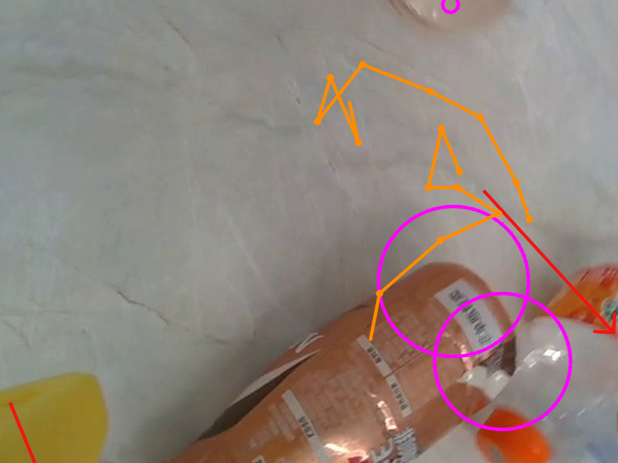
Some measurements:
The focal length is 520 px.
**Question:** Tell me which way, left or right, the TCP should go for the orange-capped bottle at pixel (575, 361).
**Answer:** right

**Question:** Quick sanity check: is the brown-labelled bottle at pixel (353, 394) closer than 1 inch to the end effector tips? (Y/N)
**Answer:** N

